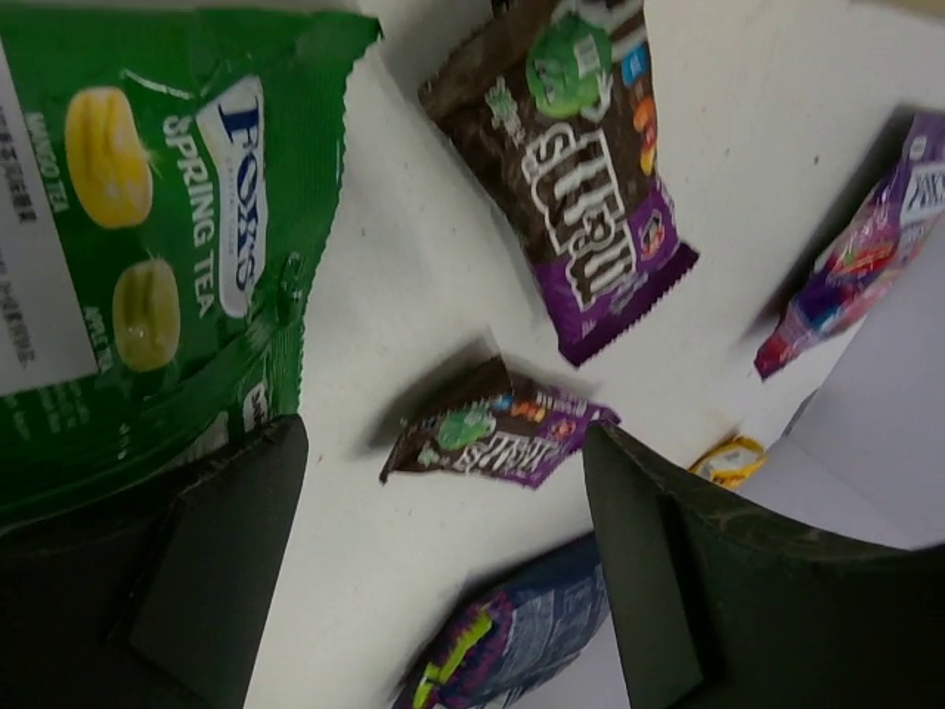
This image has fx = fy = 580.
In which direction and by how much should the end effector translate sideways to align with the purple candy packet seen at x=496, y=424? 1.9 centimeters to the right.
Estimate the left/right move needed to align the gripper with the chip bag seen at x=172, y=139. 3.6 centimeters to the left.
